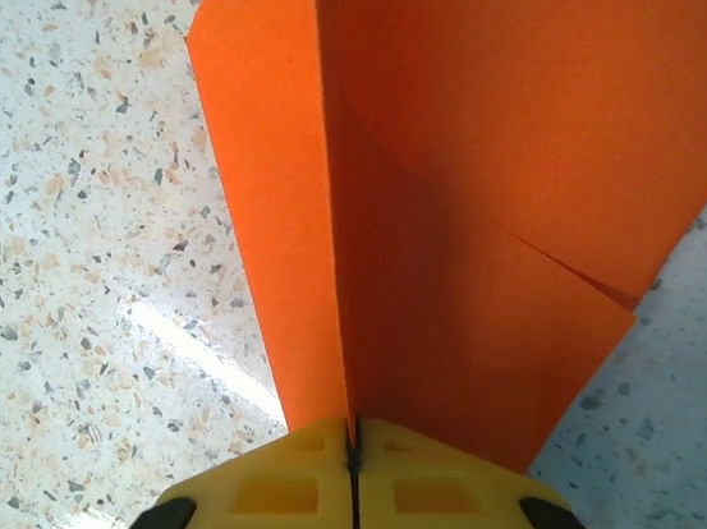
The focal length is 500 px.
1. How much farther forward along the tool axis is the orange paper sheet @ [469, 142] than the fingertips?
Looks like 21 millimeters.
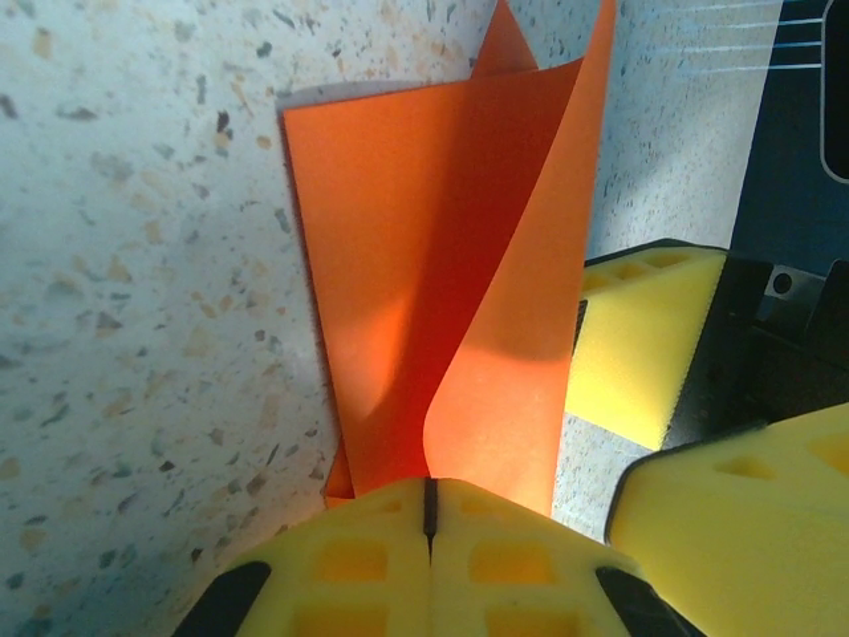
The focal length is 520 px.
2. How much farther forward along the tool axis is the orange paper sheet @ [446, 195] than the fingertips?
Looks like 20 millimeters.
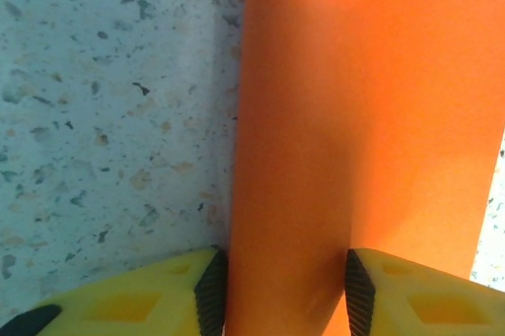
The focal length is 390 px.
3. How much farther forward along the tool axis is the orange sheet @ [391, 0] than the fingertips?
Looks like 25 millimeters.
